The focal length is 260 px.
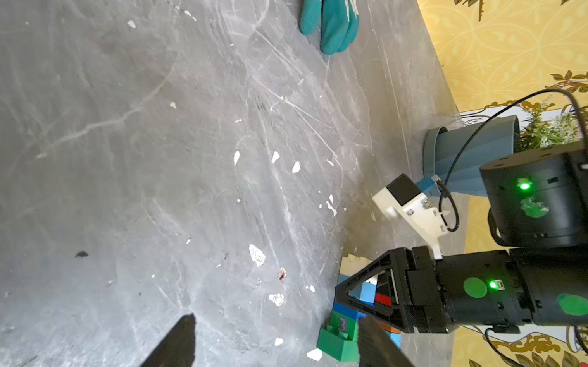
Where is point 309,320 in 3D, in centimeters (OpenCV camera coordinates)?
(1.5, 13.4, 27.4)

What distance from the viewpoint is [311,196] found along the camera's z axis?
278 millimetres

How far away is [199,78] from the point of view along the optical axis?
186 millimetres

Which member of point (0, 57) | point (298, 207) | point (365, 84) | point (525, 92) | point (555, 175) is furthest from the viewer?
point (525, 92)

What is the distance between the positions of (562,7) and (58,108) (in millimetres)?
743

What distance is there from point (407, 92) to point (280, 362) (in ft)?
1.417

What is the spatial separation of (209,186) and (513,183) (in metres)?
0.204

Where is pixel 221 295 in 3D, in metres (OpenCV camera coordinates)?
(-0.057, 0.082, 0.198)

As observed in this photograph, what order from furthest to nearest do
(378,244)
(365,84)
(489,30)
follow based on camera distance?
(489,30)
(378,244)
(365,84)

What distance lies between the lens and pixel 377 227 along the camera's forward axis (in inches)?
15.14

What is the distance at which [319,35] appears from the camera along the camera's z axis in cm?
28.9

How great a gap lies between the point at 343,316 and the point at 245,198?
170 millimetres

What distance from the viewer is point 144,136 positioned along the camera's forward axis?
15.8 cm

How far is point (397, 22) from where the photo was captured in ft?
1.446

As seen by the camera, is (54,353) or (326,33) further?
(326,33)

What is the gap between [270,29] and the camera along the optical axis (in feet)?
0.779

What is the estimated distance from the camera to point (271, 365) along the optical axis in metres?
0.235

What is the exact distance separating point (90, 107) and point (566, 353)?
0.924m

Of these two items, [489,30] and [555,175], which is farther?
[489,30]

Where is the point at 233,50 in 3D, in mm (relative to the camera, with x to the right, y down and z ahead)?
(-50, -102, 208)

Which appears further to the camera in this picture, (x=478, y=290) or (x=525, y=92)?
(x=525, y=92)

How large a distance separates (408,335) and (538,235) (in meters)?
0.366

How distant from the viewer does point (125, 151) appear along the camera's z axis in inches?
5.91
